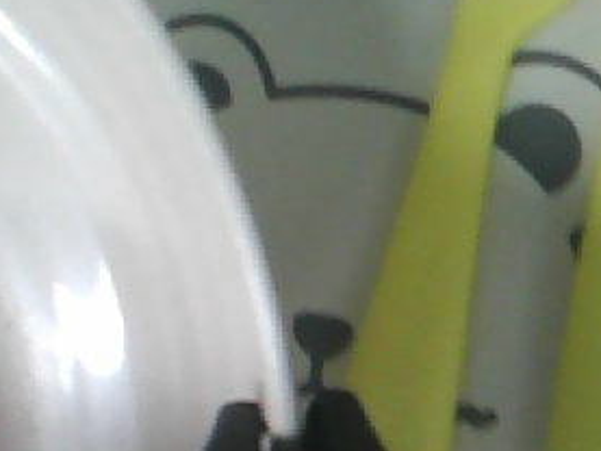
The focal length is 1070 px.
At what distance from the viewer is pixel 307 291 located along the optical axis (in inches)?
8.12

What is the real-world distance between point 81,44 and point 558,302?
0.345 ft

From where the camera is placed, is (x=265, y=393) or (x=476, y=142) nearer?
(x=265, y=393)

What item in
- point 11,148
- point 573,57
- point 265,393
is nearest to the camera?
point 265,393

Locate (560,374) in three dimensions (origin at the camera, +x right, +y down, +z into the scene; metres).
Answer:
(0.046, 0.026, 0.189)

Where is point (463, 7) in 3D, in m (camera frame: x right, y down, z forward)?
(0.030, -0.041, 0.199)

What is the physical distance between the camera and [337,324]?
0.670 ft

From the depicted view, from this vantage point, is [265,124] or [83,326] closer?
[83,326]

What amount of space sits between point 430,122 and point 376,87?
0.014 metres

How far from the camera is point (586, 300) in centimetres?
18.8

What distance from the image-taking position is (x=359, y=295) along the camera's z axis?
0.203 metres

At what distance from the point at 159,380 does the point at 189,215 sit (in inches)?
0.92

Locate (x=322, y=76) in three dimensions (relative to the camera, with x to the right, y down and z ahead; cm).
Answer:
(0.4, -2.9, 20.9)

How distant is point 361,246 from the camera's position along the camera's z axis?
0.670ft

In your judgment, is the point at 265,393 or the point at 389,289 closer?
the point at 265,393

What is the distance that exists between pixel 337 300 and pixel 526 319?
3.5cm

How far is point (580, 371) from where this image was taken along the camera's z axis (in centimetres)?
18.7

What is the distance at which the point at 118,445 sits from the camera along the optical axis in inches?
5.46

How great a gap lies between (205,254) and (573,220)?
3.60 inches

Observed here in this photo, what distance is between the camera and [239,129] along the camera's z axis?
212 mm

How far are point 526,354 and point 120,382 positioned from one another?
0.279 ft

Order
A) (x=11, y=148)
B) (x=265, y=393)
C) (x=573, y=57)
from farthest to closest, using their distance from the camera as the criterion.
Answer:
(x=573, y=57), (x=11, y=148), (x=265, y=393)

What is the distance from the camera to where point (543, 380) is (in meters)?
0.193
